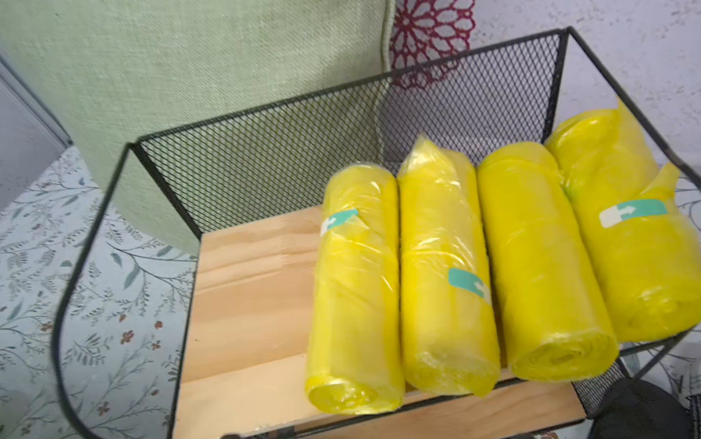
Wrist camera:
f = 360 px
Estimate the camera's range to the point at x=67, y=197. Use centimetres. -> 67.6 cm
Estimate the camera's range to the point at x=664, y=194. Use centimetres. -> 17.2 cm
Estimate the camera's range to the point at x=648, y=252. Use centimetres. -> 15.9 cm
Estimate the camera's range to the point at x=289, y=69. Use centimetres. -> 26.9 cm
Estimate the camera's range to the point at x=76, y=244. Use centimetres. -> 59.5 cm
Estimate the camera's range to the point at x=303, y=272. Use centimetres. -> 25.8 cm
